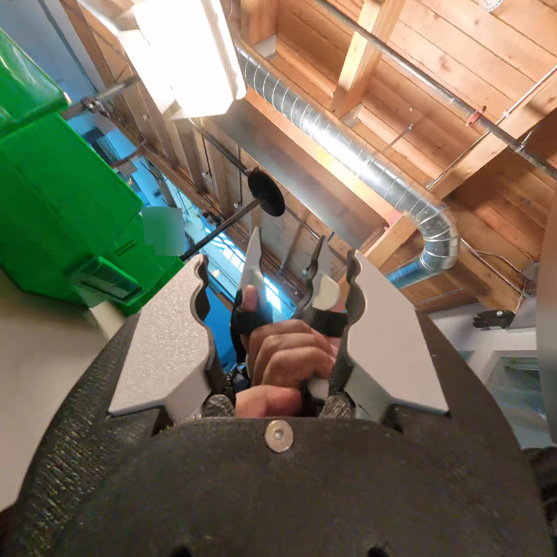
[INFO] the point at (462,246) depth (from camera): 222.4 cm.
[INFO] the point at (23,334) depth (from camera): 13.4 cm.
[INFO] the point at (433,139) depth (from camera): 216.9 cm.
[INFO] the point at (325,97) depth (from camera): 258.5 cm.
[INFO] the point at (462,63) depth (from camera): 173.4 cm.
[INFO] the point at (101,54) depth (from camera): 477.0 cm.
